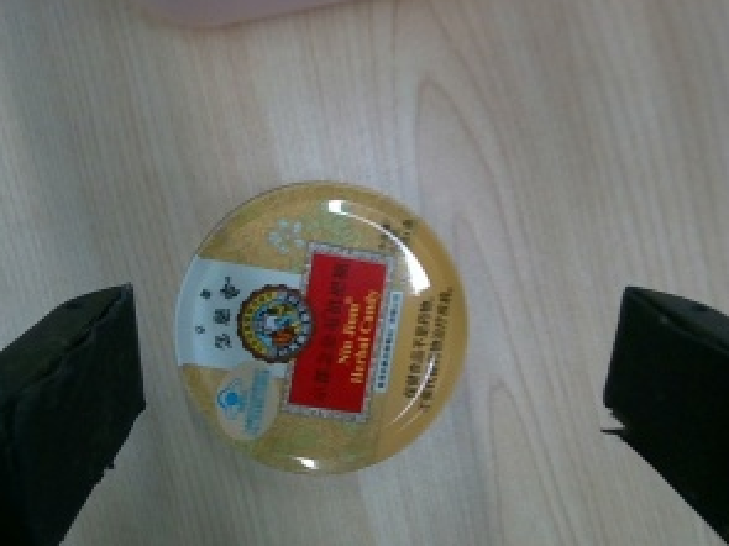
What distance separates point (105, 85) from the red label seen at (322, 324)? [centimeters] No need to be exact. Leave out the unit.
9

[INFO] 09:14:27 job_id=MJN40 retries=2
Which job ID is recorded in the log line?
MJN40

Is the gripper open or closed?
The gripper is open.

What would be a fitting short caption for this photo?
Round candy tin on a table

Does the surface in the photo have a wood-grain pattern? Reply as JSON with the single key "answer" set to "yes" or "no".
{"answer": "yes"}

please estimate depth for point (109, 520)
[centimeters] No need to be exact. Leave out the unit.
14

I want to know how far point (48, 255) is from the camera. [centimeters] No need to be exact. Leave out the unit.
14

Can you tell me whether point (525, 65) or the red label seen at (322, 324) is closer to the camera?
red label seen at (322, 324)

